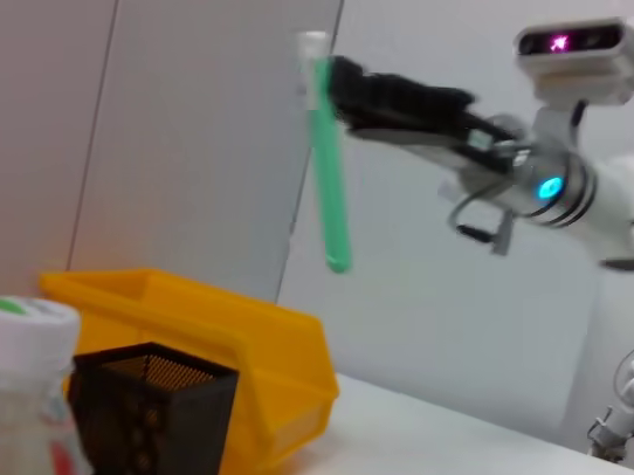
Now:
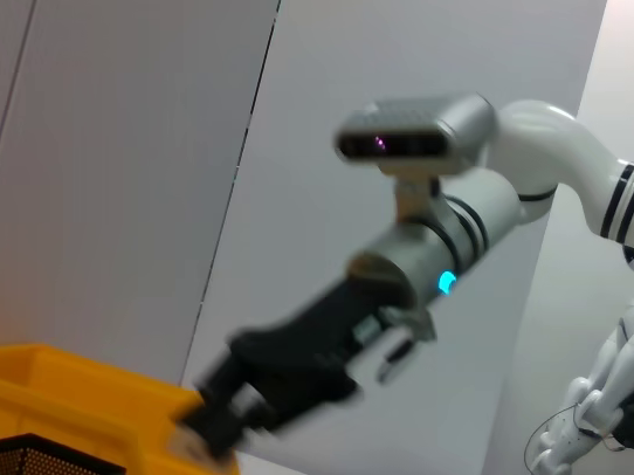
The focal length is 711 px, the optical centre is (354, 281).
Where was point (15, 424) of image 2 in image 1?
[136, 335]
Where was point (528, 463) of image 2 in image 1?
[618, 389]
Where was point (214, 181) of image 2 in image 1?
[300, 110]
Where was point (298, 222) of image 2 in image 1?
[383, 148]
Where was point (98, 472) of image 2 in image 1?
[215, 374]
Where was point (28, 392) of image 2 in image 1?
[147, 307]
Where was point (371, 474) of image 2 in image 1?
[459, 392]
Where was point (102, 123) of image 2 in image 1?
[195, 55]
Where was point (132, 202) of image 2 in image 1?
[225, 133]
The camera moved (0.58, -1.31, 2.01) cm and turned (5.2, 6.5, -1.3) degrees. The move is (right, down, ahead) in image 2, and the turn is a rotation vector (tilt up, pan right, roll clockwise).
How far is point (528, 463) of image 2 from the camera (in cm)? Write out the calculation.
In image 1: (618, 389)
Lens distortion: small
With the camera's turn undone = (618, 389) rotated by (-5.2, -6.5, 1.3) degrees = (530, 456)
Shift in y = 456 - 463 = -7 px, too small to triangulate
Depth ≈ 206.9 cm
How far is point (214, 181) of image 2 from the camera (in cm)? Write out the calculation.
In image 1: (300, 110)
Lens distortion: small
With the camera's turn undone = (300, 110) rotated by (-5.2, -6.5, 1.3) degrees = (223, 173)
Shift in x = 223 - 214 = 9 px, too small to triangulate
Depth ≈ 88.6 cm
